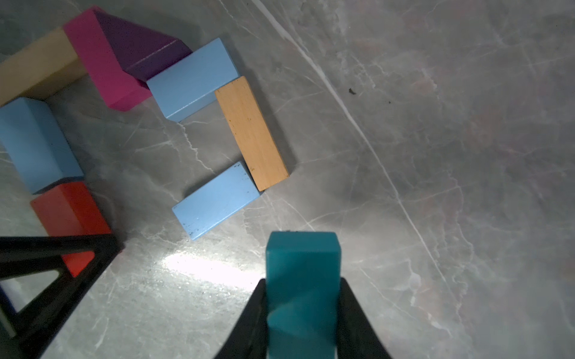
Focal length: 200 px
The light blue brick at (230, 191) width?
Approx. 2.8 cm.

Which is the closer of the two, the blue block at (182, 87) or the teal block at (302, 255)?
The teal block.

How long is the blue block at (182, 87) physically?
Approx. 6.1 cm.

